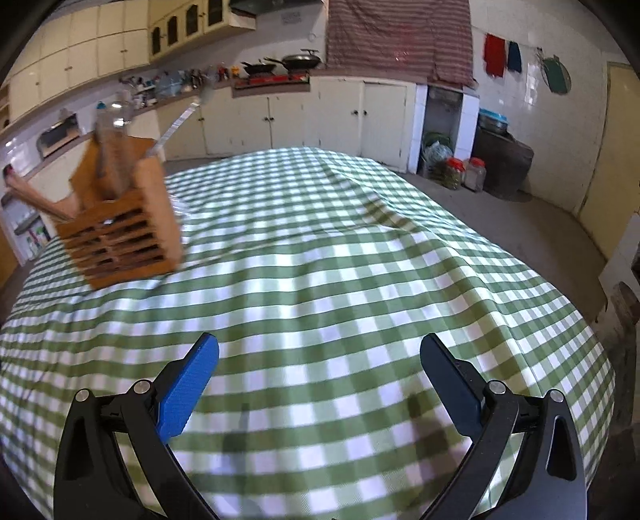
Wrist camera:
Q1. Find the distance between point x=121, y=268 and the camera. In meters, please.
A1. 0.22m

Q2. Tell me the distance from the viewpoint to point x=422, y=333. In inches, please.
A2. 7in

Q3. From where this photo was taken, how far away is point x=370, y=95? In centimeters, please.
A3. 151cm

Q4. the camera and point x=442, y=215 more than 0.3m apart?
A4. yes

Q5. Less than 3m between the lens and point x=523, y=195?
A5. yes

